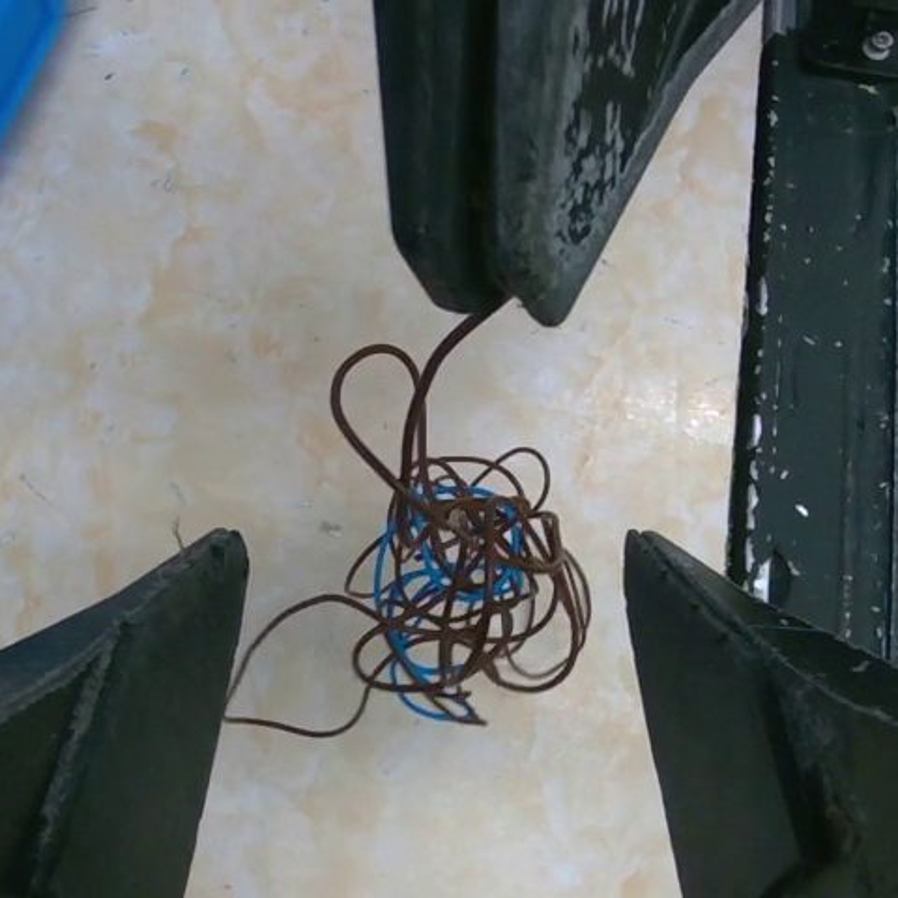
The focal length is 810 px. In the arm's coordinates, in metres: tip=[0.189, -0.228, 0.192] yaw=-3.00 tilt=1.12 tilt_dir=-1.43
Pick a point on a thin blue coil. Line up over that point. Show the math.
Thin blue coil: pixel (421, 584)
Where the gripper would land: (432, 609)
Error right in the image ~ -0.005 m
Error up in the image ~ 0.011 m
Image right, in the arm's axes = (cos(yaw), sin(yaw)) = (cos(-3.00), sin(-3.00)) = (-0.990, -0.141)
Image up, in the arm's axes = (-sin(yaw), cos(yaw)) = (0.141, -0.990)
Move = error right * image right + error up * image up = -0.005 * (-0.990, -0.141) + 0.011 * (0.141, -0.990) = (0.007, -0.010) m
New position = tip + move = (0.189, -0.228) + (0.007, -0.010) = (0.196, -0.238) m
Distance to move = sqrt(0.007**2 + (-0.010)**2) = 0.012 m
Lined up to begin with (within 0.02 m)? 0.012 < 0.02, so yes
